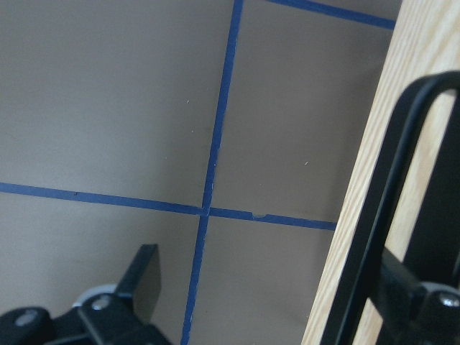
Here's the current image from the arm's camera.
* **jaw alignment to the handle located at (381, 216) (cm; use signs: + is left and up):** [-4, +3]
